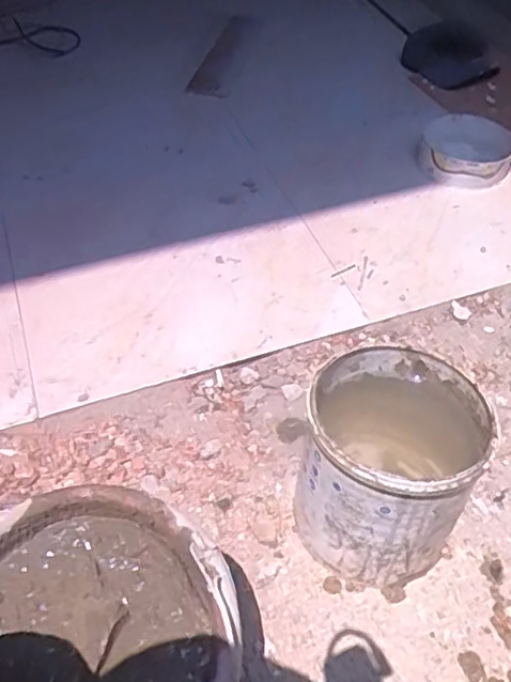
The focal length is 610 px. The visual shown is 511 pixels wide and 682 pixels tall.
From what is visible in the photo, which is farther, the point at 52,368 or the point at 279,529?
the point at 52,368

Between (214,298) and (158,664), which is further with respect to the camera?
(214,298)

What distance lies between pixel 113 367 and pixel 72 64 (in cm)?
77.6

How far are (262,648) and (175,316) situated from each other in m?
0.454

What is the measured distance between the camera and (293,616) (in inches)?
24.68

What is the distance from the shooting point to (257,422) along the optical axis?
2.704 feet

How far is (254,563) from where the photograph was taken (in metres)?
0.663

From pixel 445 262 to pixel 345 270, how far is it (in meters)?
0.164

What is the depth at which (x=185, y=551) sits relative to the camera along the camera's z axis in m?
0.524

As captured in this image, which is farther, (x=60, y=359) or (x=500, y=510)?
(x=60, y=359)

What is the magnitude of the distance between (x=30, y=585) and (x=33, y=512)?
5.9cm

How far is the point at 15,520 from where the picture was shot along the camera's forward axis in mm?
533

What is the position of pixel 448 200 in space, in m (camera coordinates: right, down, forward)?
(0.342, -0.249, 1.080)

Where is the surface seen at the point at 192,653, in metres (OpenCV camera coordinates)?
(-0.049, 0.246, 0.487)

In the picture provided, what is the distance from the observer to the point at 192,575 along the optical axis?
0.524 metres

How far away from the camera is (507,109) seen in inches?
48.19

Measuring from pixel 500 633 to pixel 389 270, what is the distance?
21.51 inches

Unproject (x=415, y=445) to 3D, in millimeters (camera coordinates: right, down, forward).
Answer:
(186, 121, 713)

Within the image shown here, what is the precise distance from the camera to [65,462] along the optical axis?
30.46 inches

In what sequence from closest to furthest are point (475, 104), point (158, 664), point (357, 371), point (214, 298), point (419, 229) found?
point (158, 664)
point (357, 371)
point (214, 298)
point (419, 229)
point (475, 104)

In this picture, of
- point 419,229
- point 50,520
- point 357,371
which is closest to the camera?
point 50,520

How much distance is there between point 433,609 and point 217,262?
58.4 cm

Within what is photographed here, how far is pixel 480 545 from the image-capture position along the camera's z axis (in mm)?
682
